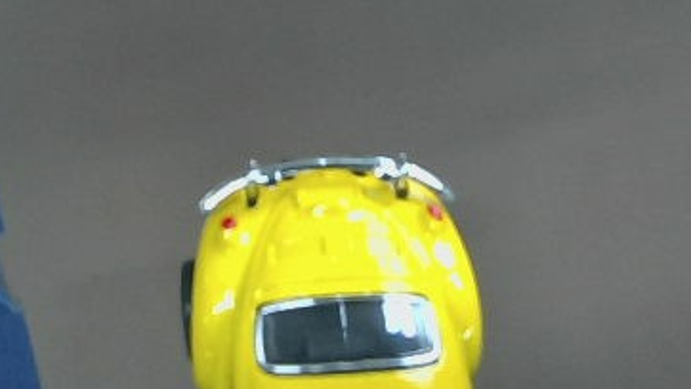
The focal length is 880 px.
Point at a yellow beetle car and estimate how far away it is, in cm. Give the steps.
Pixel: (333, 296)
Opposite edges: (195, 373), (472, 373)
Span in the image = 472 - 195 = 277 px
Physical span ≈ 4.3 cm
Distance from the camera = focal length × physical span / span in the image = 880 × 4.3 / 277 = 13.7 cm
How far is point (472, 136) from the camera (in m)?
0.19
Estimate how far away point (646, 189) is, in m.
0.19
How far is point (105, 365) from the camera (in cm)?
18.3
